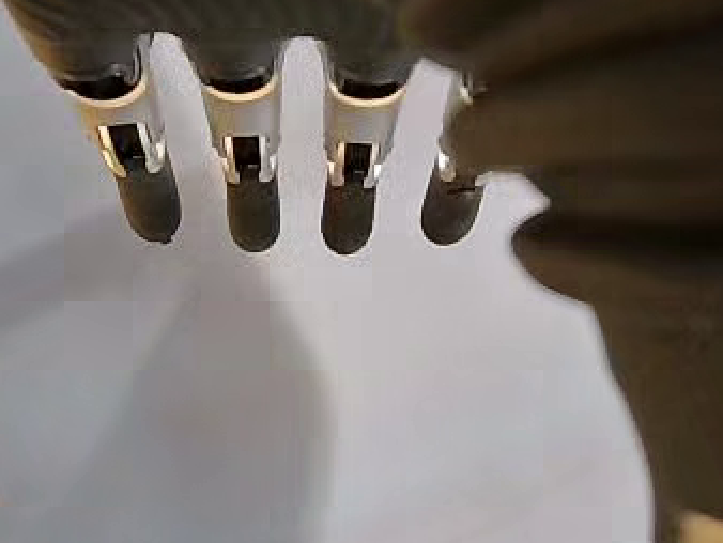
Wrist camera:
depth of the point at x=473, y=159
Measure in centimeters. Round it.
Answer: 7cm
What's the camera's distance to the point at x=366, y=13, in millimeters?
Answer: 87mm
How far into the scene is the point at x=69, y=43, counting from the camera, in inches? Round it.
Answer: 4in
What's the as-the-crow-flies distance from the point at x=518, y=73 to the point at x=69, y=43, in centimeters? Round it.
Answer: 7cm
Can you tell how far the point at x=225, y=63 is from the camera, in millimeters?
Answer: 104mm
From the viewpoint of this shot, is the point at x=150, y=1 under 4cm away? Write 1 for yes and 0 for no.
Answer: 0
